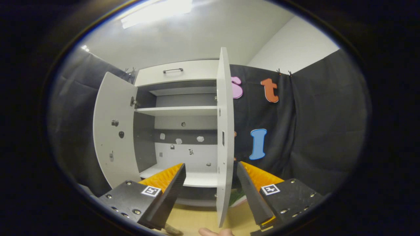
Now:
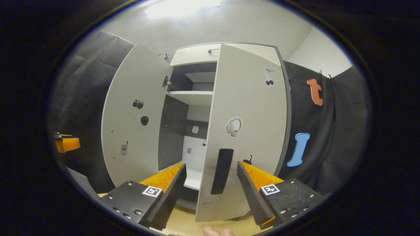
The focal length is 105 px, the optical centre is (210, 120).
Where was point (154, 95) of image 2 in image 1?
[125, 114]
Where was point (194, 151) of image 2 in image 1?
[165, 154]
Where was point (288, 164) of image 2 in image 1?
[250, 157]
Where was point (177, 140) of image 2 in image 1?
[149, 146]
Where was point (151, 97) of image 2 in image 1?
[123, 116]
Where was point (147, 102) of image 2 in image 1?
[122, 120]
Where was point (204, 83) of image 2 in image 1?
[165, 95]
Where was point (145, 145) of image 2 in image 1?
[125, 153]
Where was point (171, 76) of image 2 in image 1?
[136, 95]
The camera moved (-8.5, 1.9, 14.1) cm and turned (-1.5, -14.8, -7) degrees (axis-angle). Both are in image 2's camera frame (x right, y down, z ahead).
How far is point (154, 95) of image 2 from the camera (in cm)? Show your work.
In image 1: (125, 114)
Lens distortion: too large to triangulate
Depth ≈ 36.5 cm
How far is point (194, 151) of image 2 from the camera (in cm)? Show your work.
In image 1: (165, 154)
Lens distortion: too large to triangulate
Depth ≈ 68.4 cm
